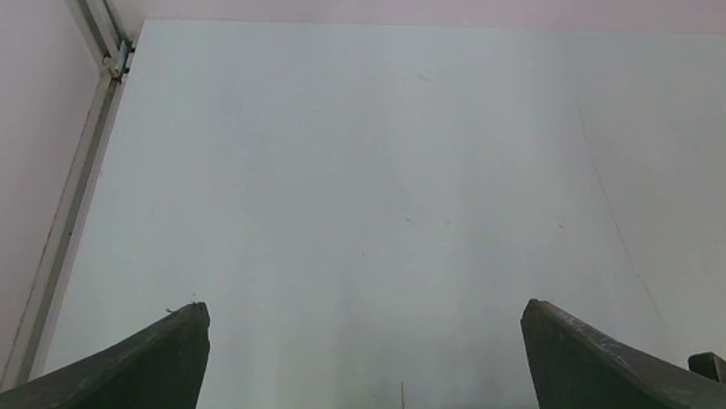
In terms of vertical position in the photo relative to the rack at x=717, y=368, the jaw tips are further up.
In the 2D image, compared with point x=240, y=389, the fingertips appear higher.
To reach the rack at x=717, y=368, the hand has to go right.
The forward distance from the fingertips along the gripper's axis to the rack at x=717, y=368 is 0.024 meters.
